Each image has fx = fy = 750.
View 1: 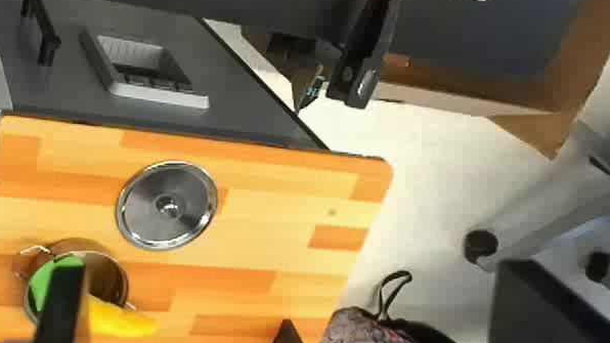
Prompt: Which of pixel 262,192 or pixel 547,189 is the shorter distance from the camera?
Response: pixel 262,192

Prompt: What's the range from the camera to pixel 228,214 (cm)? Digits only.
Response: 72.2

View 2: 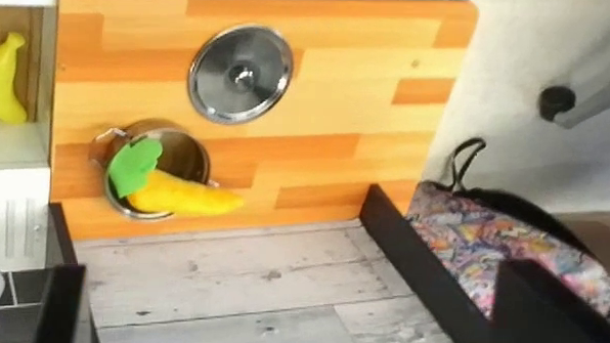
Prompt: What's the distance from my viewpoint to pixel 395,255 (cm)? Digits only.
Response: 76.4

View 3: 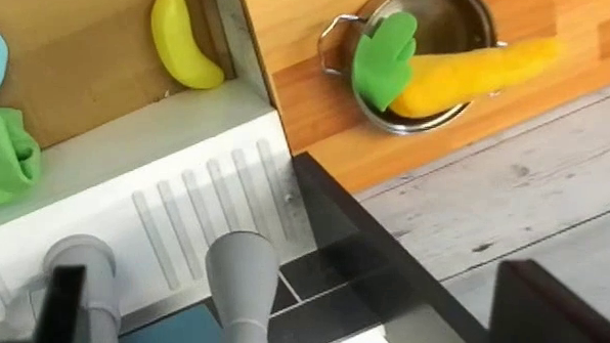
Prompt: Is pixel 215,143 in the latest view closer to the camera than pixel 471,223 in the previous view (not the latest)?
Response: Yes.

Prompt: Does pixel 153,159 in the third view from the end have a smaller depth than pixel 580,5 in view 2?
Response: Yes.

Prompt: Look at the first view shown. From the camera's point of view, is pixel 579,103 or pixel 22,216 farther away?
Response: pixel 579,103

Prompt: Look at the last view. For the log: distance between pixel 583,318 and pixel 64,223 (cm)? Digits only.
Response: 40.0

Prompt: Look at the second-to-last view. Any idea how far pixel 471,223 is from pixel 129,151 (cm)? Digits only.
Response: 109.2

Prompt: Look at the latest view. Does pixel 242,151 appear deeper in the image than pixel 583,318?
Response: Yes.

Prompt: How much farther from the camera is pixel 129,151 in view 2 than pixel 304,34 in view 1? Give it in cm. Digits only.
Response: 10.0

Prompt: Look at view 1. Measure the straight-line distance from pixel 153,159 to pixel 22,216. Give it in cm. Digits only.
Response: 12.7

